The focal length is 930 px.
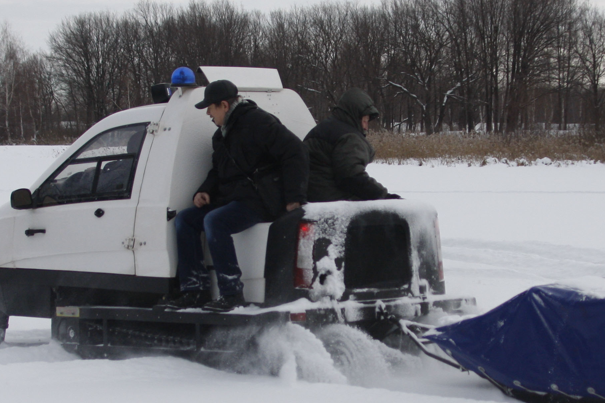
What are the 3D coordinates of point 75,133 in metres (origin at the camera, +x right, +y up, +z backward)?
(-16.31, 4.86, -67.80)

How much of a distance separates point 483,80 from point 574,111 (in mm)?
16136

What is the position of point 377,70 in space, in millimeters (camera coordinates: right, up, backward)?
(5724, 10045, -71316)

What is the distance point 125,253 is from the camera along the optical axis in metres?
6.76

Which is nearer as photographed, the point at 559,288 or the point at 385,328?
the point at 559,288

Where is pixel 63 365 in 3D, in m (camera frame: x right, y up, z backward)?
(-1.64, -1.13, -6.45)

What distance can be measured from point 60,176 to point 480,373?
144 inches

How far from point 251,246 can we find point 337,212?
66cm

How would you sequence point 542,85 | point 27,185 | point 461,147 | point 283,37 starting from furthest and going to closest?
point 283,37
point 542,85
point 461,147
point 27,185

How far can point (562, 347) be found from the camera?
17.0ft

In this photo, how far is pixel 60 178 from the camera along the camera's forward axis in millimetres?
7329

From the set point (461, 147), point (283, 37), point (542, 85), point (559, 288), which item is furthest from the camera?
point (283, 37)

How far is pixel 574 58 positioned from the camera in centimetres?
7120

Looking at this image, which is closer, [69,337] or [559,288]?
[559,288]

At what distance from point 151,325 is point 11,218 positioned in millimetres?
1525

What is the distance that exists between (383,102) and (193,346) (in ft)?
218

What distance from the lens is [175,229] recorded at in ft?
21.5

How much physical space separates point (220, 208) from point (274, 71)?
175 centimetres

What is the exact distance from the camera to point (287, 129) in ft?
21.2

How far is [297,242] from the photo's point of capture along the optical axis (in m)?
6.26

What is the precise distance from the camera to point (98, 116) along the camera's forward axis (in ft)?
242

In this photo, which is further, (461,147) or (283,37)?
(283,37)

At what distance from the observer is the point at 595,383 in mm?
5026
